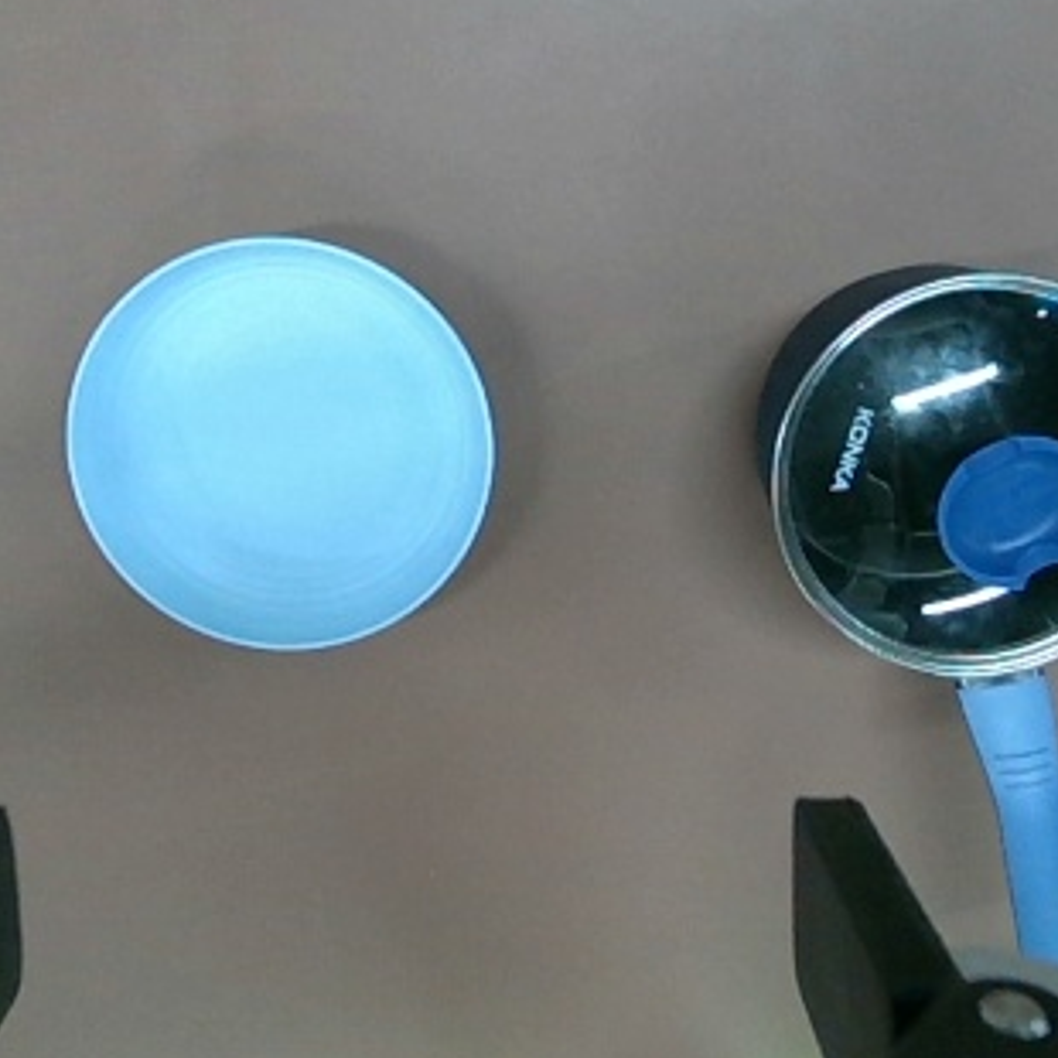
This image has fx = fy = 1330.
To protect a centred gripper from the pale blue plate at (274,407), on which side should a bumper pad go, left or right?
left
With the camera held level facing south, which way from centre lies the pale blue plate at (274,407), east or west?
east
